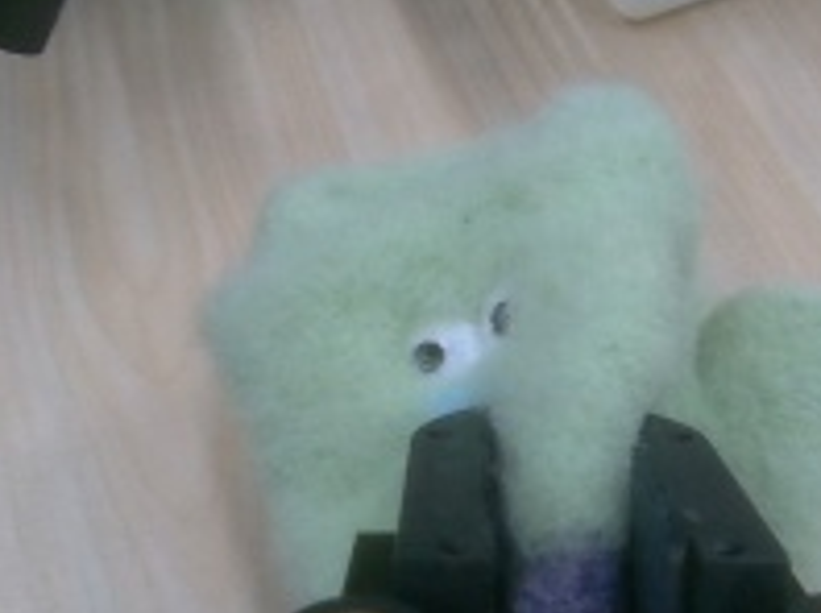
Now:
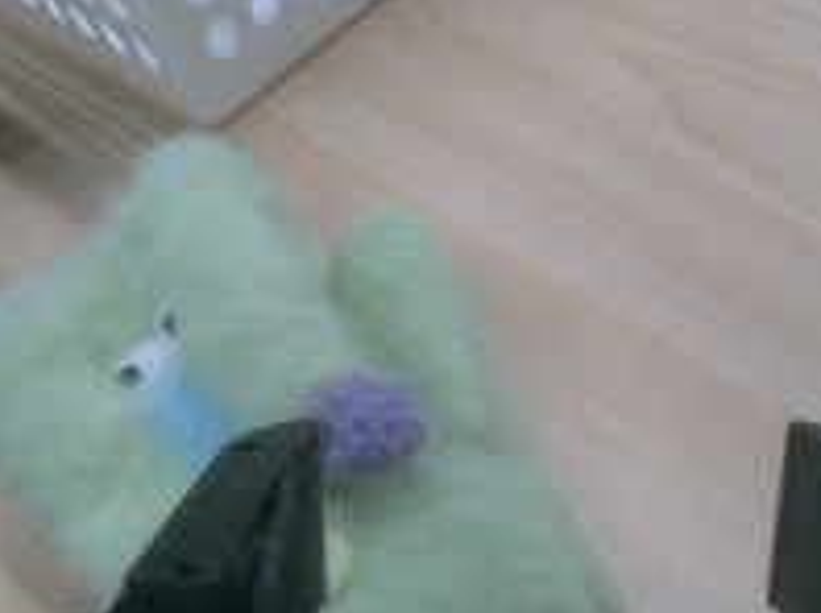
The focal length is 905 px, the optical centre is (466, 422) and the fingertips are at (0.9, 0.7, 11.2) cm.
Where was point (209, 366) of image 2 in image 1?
[514, 405]
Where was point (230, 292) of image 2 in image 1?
[572, 332]
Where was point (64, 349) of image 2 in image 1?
[372, 296]
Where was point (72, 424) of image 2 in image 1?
[346, 394]
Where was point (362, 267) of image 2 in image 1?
[755, 356]
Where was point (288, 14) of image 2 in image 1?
out of view
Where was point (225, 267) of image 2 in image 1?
[586, 297]
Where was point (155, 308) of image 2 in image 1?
[491, 291]
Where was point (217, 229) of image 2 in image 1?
[608, 244]
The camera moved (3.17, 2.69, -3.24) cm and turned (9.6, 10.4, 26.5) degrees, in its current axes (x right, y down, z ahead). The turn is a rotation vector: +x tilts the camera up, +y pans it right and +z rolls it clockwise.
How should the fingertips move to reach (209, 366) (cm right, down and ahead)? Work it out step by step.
Same point in image 1: (514, 405)
Lens distortion: small
Corrected for the turn = (514, 405) rotated by (-9.6, -10.4, -26.5) degrees = (376, 571)
Parallax in y = 571 - 366 = 205 px
Pixels from centre = 571 - 422 = 149 px
Depth = (focal length * move down - pixels from centre * move ahead) / parallax = (905 * 2.69 - 149 * (-3.24)) / 205 = (2434.45 - (-482.76)) / 205 = 2917.21 / 205 = 14.2 cm
Right of the camera = (x - centre x) * depth / focal length = (209 - 466) * 14.2 / 905 = -4.0 cm
Down from the camera = (y - centre y) * depth / focal length = (366 - 422) * 14.2 / 905 = -0.9 cm
From the fingertips = (right, down, depth) - fingertips = (-4.0, -0.9, 14.2) - (0.9, 0.7, 11.2) = (-4.9, -1.6, 3.0) cm
Between the fingers? no
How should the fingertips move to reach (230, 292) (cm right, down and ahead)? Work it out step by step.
Same point in image 1: (572, 332)
Lens distortion: small
Corrected for the turn = (572, 332) rotated by (-9.6, -10.4, -26.5) degrees = (396, 479)
Parallax in y = 479 - 292 = 187 px
Pixels from centre = 479 - 422 = 57 px
Depth = (focal length * move down - pixels from centre * move ahead) / parallax = (905 * 2.69 - 57 * (-3.24)) / 187 = (2434.45 - (-184.68)) / 187 = 2619.13 / 187 = 14.0 cm
Right of the camera = (x - centre x) * depth / focal length = (230 - 466) * 14.0 / 905 = -3.7 cm
Down from the camera = (y - centre y) * depth / focal length = (292 - 422) * 14.0 / 905 = -2.0 cm
From the fingertips = (right, down, depth) - fingertips = (-3.7, -2.0, 14.0) - (0.9, 0.7, 11.2) = (-4.6, -2.7, 2.8) cm
Between the fingers? no
